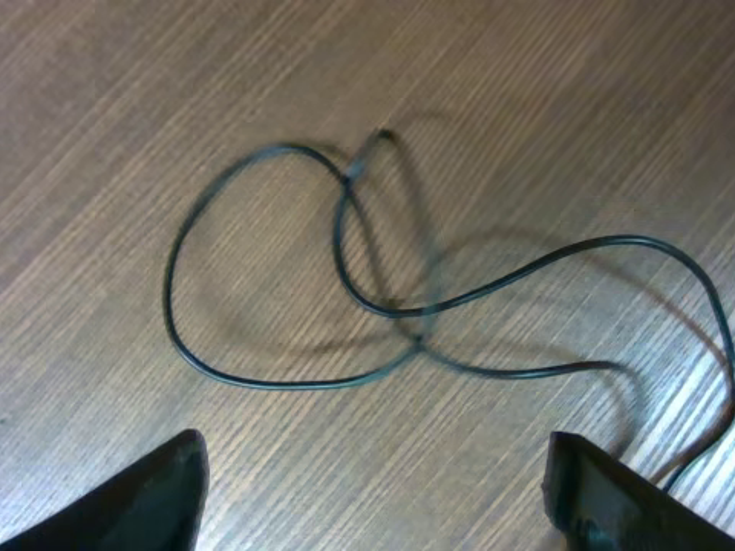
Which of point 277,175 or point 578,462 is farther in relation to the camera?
point 277,175

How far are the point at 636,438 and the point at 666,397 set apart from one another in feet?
0.075

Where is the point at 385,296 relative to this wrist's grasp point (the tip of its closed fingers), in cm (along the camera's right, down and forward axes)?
(0.5, -2.6, 12.2)

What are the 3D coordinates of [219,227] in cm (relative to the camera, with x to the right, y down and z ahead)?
(-6.5, -2.1, 22.1)

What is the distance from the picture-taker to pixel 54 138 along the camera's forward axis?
0.743ft

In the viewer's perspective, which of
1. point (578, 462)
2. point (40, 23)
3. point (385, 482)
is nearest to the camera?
point (578, 462)

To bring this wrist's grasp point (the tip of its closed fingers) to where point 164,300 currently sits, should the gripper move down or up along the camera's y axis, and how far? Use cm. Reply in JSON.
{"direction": "up", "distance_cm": 2.4}

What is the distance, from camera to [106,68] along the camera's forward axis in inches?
9.04

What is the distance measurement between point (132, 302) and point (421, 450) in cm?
14.0

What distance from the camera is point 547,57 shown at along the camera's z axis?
0.228 m

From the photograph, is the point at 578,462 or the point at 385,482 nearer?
the point at 578,462

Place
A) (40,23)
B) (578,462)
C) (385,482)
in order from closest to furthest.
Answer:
(578,462) < (385,482) < (40,23)

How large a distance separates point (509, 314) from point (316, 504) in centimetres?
11.5

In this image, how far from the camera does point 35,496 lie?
0.210 metres

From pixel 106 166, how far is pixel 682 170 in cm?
26.1

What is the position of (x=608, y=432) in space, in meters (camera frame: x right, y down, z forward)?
(0.104, 0.068, 0.210)

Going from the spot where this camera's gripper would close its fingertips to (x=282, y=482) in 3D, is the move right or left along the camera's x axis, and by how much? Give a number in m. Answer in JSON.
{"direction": "left", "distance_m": 0.038}

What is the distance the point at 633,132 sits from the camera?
22.4 centimetres

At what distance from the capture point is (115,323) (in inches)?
8.54

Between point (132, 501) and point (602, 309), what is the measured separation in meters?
0.201

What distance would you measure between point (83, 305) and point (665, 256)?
25.8 cm

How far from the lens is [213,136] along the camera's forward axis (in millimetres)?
226

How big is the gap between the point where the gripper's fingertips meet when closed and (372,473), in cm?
12.4

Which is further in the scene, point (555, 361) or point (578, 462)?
point (555, 361)

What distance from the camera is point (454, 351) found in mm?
214

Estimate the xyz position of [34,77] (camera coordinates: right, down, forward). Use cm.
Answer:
(-15.2, -9.1, 23.0)

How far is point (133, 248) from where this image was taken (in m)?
0.221
